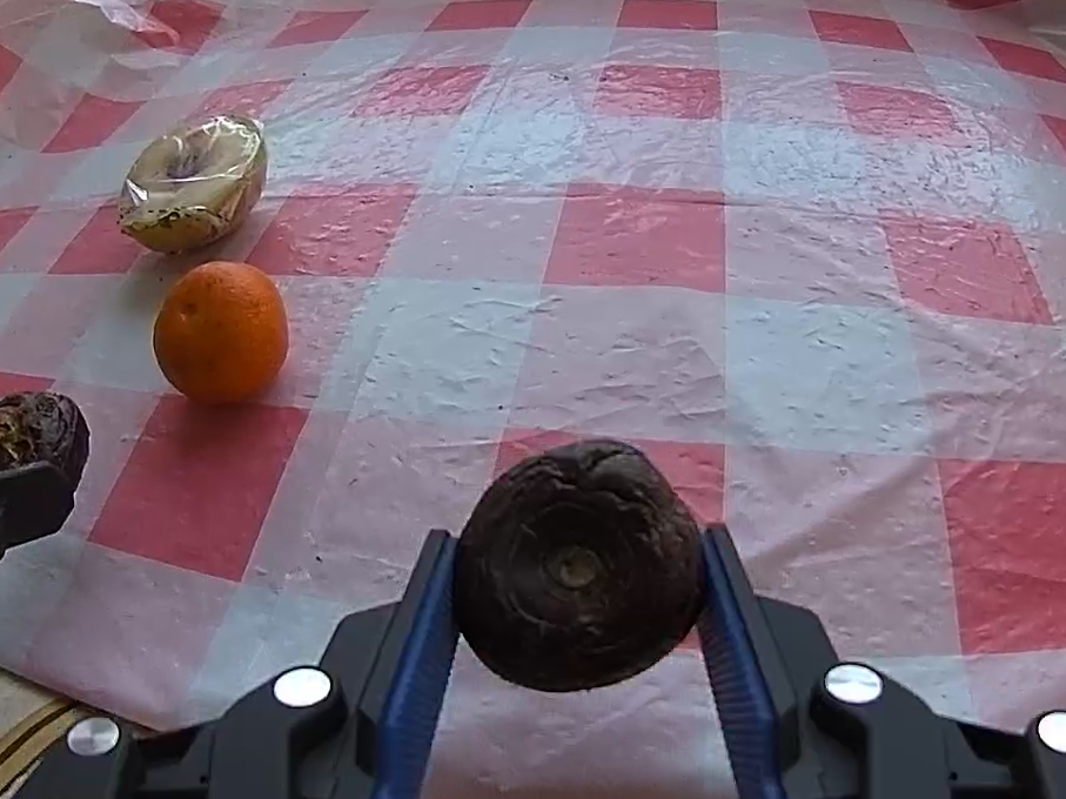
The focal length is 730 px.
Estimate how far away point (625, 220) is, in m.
0.246
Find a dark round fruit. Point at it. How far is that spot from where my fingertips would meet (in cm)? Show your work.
Where the fingertips would meet: pixel (587, 573), depth ~ 12.9 cm
Dark round fruit: pixel (581, 551), depth ~ 10.7 cm
Ahead = object depth - fingertip depth = 10.7 - 12.9 = -2.2 cm
Right of the fingertips ~ -0.1 cm
Down from the fingertips ~ -1.0 cm
Straight-line distance = sqrt(ahead**2 + right**2 + down**2) = sqrt((-2.2)**2 + (-0.1)**2 + (-1.0)**2) = 2.4 cm
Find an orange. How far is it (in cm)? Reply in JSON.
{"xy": [221, 334], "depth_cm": 18.0}
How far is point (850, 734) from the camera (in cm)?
7.0
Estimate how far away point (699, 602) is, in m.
0.107
